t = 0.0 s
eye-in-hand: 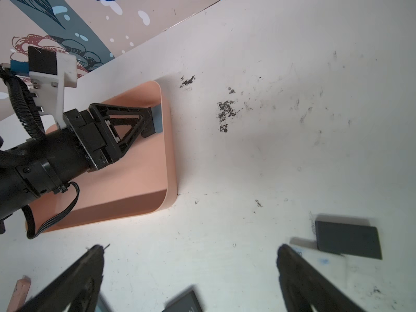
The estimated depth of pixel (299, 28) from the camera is 26.0 centimetres.
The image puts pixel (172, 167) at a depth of 23.7 centimetres.
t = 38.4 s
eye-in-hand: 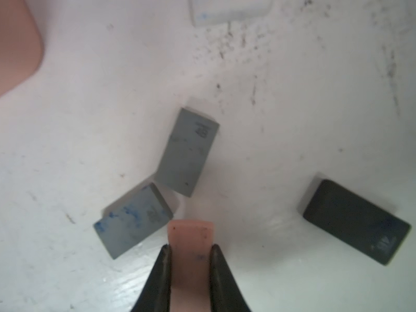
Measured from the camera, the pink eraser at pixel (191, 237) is 9.1 centimetres away.
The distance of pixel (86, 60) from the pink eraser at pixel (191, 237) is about 12.3 centimetres.
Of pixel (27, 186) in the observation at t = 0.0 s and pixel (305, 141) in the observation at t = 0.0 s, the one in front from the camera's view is pixel (27, 186) in the observation at t = 0.0 s.
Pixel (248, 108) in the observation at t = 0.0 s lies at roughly 24.9 centimetres from the camera.
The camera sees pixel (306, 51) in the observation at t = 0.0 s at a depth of 24.8 centimetres.
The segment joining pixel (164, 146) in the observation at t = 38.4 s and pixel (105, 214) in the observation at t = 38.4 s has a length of 5.8 centimetres.
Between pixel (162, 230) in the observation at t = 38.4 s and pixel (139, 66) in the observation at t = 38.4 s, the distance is 10.0 centimetres.
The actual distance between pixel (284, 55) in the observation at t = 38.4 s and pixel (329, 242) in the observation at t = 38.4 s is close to 10.7 centimetres.
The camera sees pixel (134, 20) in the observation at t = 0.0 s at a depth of 35.1 centimetres.
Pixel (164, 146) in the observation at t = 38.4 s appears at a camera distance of 11.0 centimetres.
